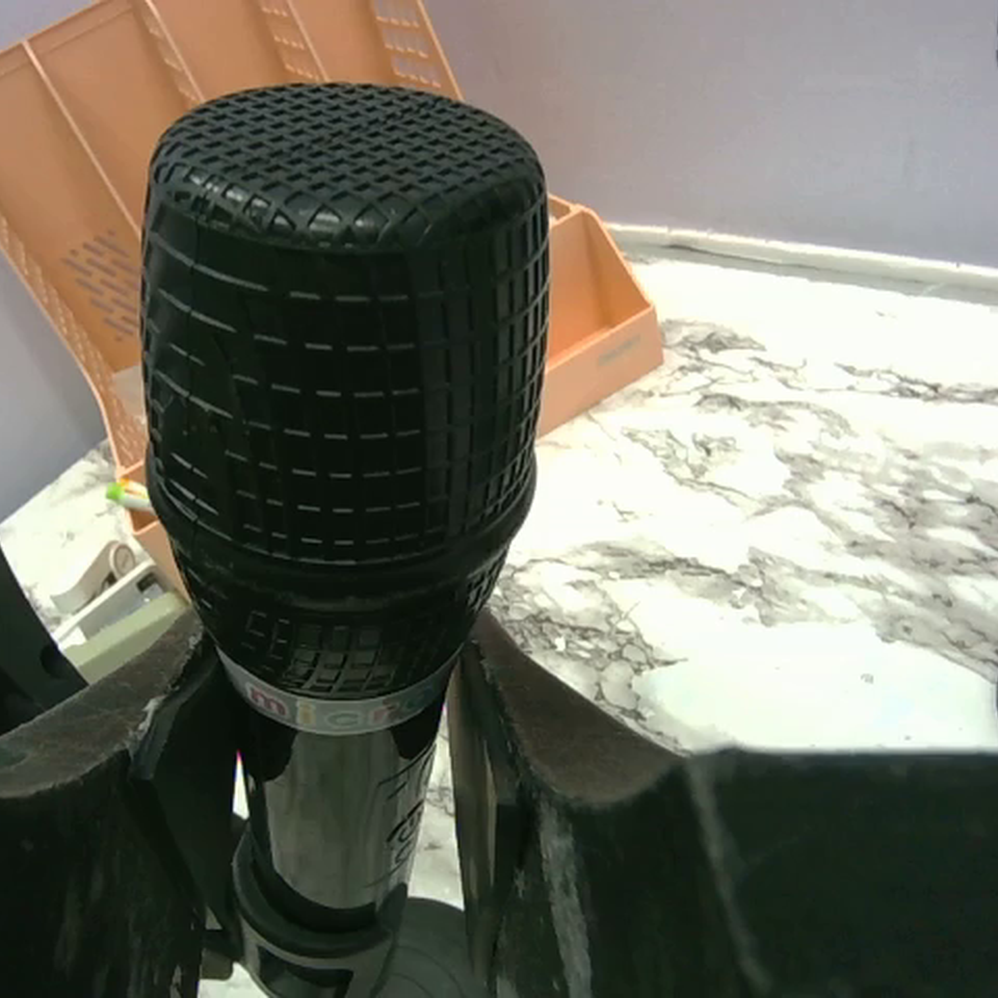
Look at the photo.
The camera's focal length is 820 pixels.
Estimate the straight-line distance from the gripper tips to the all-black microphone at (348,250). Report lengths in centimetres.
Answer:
The all-black microphone at (348,250) lies roughly 9.2 cm from the fingertips.
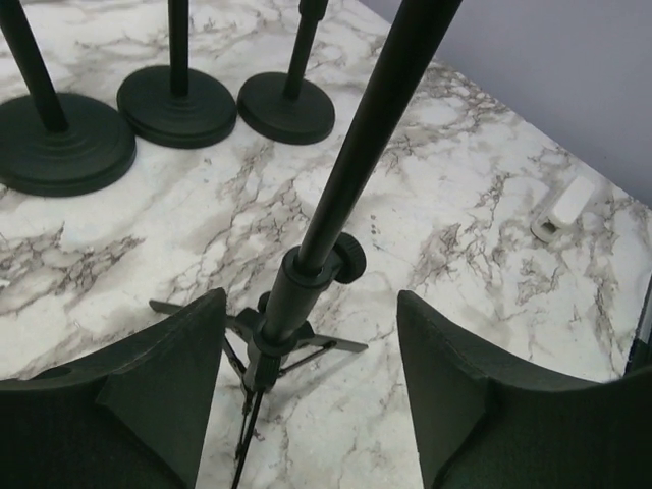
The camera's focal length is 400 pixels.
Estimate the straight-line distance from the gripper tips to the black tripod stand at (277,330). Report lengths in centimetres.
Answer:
The black tripod stand at (277,330) lies roughly 3.6 cm from the fingertips.
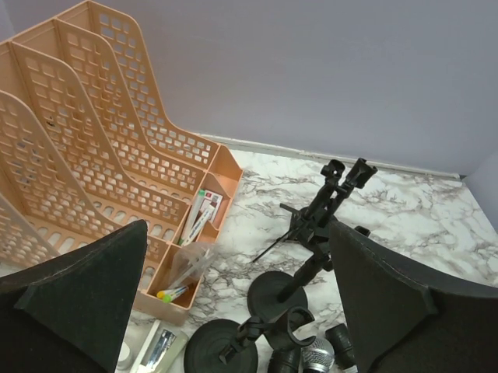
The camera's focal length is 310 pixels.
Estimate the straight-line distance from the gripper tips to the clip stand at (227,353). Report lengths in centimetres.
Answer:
The clip stand at (227,353) lies roughly 25.4 cm from the fingertips.
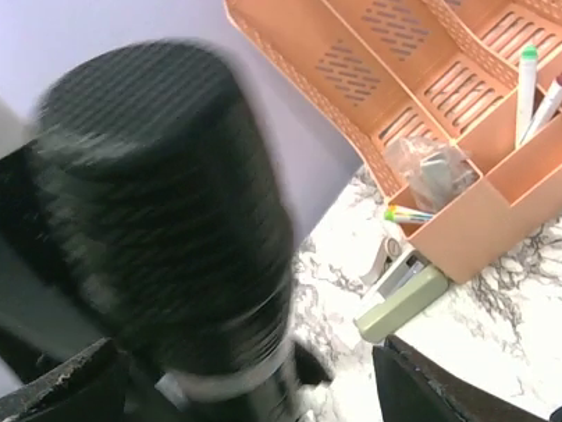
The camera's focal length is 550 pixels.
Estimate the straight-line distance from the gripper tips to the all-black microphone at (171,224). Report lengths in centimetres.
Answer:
The all-black microphone at (171,224) lies roughly 6.1 cm from the fingertips.
